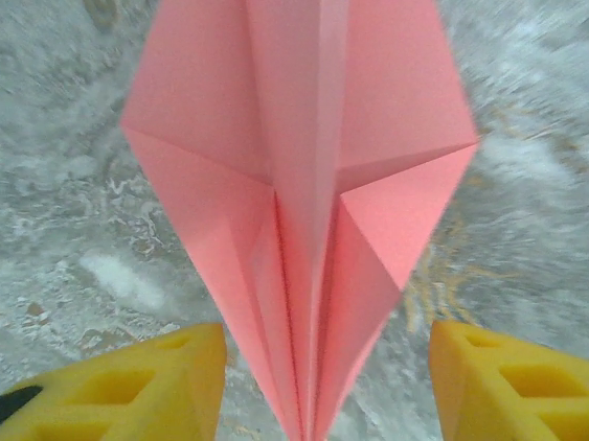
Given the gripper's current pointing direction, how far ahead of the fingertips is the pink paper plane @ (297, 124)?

Looks like 4.7 cm.

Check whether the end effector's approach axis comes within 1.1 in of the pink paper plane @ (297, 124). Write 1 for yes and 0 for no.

0

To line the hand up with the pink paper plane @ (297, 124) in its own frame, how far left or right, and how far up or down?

Move the gripper 0.8 cm to the left and 3.7 cm up.

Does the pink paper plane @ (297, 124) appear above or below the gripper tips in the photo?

In the photo, the pink paper plane @ (297, 124) is above the gripper tips.

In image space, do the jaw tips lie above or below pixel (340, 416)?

The jaw tips appear above pixel (340, 416) in the image.

